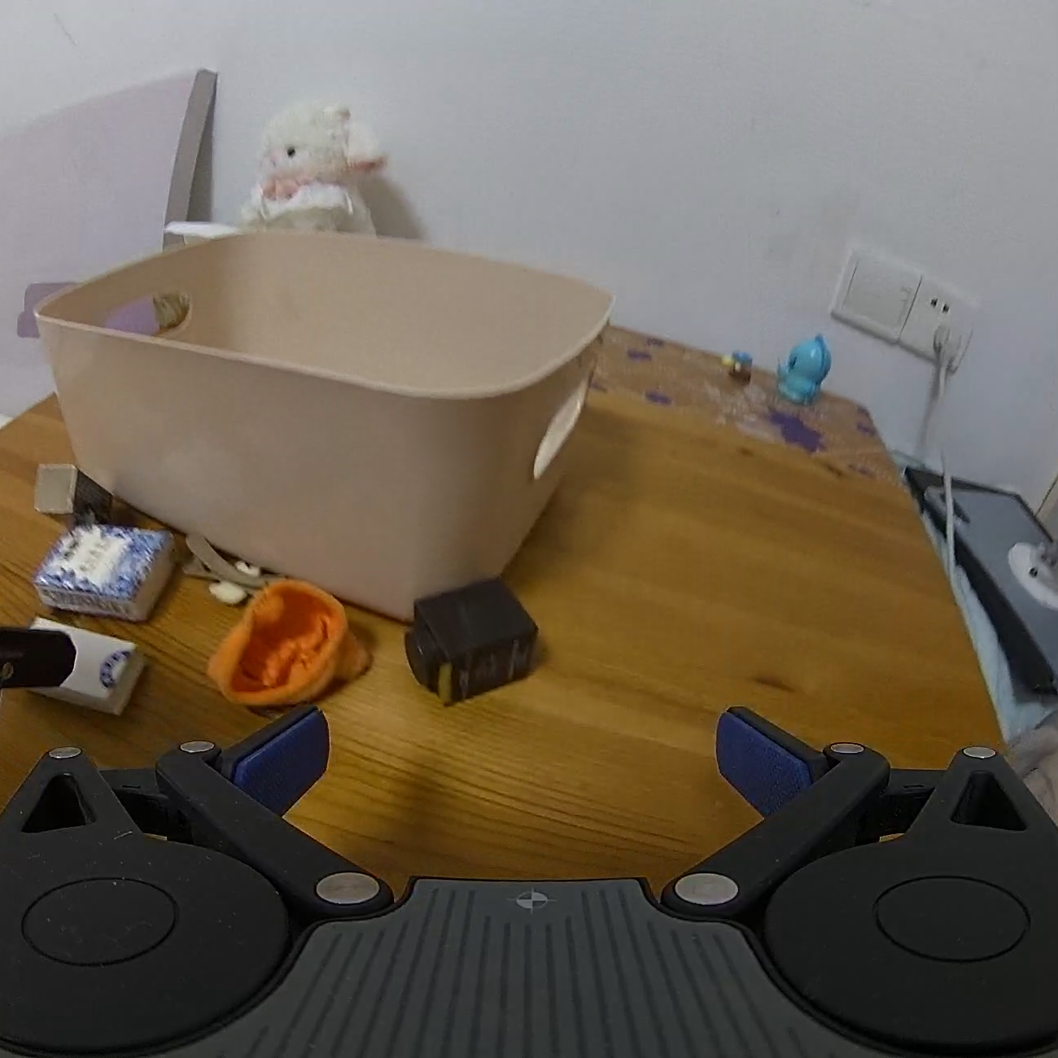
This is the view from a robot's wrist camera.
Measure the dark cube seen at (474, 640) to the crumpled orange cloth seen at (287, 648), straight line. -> 7.4 centimetres
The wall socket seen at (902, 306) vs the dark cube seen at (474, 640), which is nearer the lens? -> The dark cube
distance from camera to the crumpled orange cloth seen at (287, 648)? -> 22.0 centimetres
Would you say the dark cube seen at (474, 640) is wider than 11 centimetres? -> No
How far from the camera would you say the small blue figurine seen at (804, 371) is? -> 54.3 centimetres
